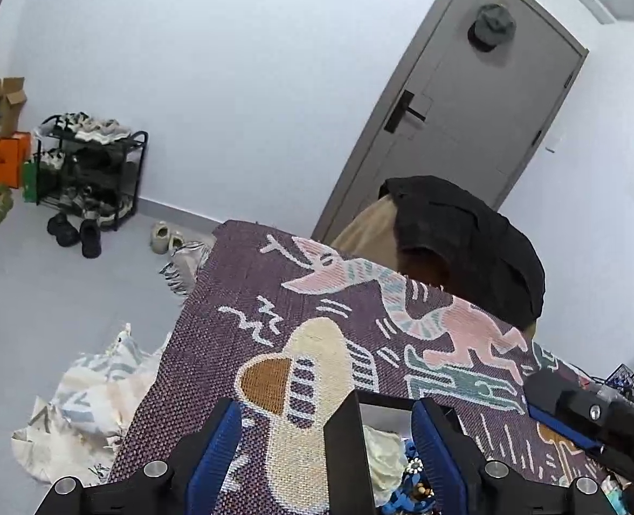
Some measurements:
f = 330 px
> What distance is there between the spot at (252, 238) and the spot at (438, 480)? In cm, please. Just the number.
39.1
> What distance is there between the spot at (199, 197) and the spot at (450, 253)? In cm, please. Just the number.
142.2
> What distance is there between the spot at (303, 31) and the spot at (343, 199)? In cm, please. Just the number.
89.9
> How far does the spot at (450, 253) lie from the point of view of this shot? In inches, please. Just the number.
26.0
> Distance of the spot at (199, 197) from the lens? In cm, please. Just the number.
170.3
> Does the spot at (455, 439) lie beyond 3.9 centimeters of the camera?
Yes.
